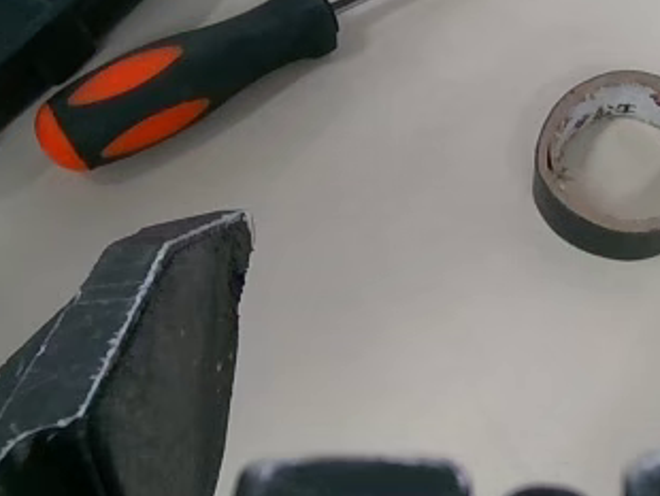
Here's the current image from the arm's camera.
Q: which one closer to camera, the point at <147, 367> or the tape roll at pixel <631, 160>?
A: The point at <147, 367>
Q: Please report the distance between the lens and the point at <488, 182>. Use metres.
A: Approx. 0.242m
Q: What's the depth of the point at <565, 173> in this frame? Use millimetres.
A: Approx. 233mm
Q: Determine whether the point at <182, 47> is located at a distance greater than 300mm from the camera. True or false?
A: False
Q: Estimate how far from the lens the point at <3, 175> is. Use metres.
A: Approx. 0.266m
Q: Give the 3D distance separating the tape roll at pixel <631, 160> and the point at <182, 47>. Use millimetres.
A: Approx. 133mm
